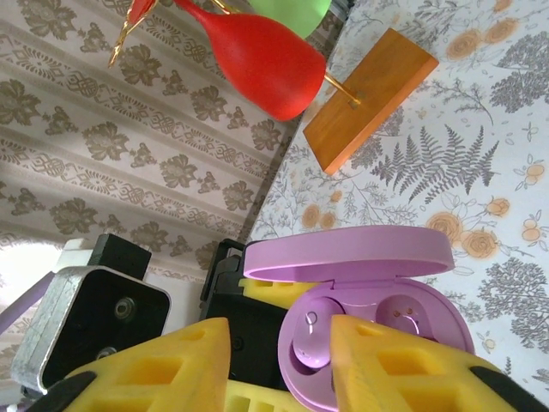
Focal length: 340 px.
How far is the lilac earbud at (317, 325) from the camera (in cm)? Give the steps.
True size ≈ 2.2 cm
Edges: (305, 365), (326, 298)
Apparent size = √((326 − 305)² + (365 − 298)²) = 70 px
Depth = focal length × true size / apparent size = 340 × 2.2 / 70 = 10.7 cm
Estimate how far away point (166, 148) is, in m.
0.623
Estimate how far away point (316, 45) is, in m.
0.713
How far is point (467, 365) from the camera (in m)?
0.063
